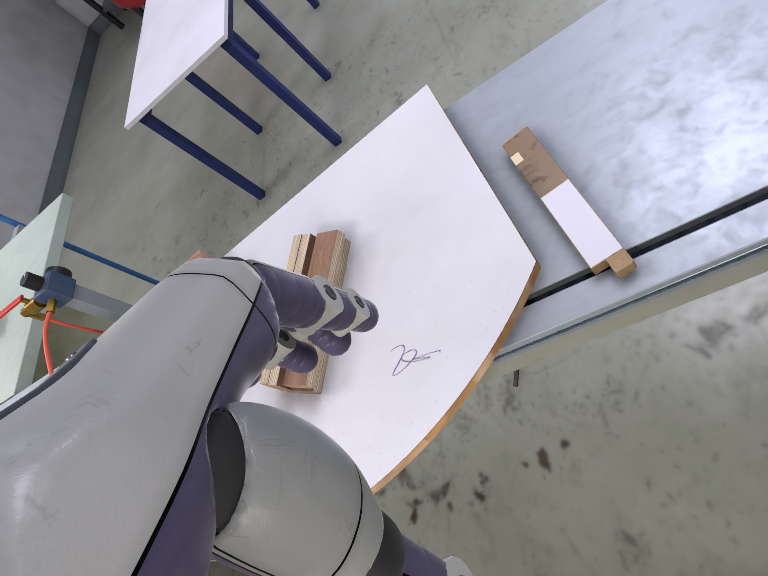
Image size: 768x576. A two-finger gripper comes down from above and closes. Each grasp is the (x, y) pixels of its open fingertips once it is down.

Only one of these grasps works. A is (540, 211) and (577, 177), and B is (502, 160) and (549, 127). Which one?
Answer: A

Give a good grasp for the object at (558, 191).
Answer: [[541, 216], [585, 185]]

